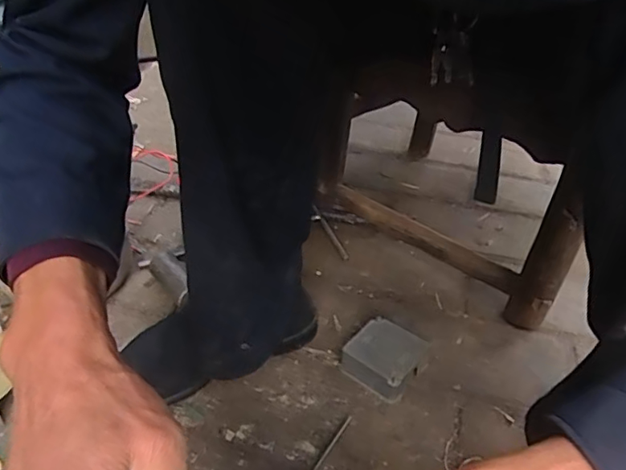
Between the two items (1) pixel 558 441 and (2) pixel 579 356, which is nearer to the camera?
(1) pixel 558 441

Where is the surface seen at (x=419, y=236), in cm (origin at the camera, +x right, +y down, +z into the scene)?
(14.6, 0.3, 73.3)

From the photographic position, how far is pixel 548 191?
96.6cm

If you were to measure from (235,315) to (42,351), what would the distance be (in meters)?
0.20

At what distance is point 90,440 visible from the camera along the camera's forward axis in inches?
8.46

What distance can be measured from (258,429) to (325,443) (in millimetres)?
70

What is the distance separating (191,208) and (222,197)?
2.6cm

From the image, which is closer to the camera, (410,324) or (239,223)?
(239,223)

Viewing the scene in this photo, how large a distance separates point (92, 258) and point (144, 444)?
0.12 m

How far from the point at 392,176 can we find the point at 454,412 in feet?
1.54

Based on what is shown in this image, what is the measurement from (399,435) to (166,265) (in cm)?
35.3

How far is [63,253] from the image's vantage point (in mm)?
275

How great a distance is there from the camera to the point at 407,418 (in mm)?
546

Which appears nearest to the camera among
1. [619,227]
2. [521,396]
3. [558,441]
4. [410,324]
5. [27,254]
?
[558,441]

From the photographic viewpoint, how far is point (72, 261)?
276 mm

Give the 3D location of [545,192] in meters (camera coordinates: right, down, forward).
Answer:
(0.413, -0.074, 0.970)

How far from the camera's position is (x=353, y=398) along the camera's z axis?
55.9 centimetres

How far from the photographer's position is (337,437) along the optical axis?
0.52m

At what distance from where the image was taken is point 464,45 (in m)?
0.47

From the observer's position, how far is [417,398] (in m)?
0.56

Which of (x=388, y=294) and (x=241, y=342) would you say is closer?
(x=241, y=342)

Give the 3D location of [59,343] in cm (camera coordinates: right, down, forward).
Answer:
(-12.6, 5.4, 24.5)

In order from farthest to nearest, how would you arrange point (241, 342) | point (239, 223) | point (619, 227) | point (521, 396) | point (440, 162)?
point (440, 162)
point (521, 396)
point (241, 342)
point (239, 223)
point (619, 227)
